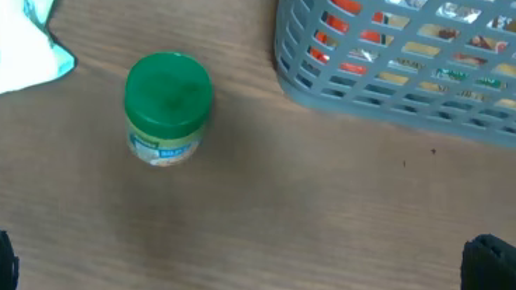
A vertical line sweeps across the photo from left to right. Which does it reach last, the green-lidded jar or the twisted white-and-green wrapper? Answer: the green-lidded jar
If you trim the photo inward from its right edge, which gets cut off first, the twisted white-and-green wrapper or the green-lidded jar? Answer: the green-lidded jar
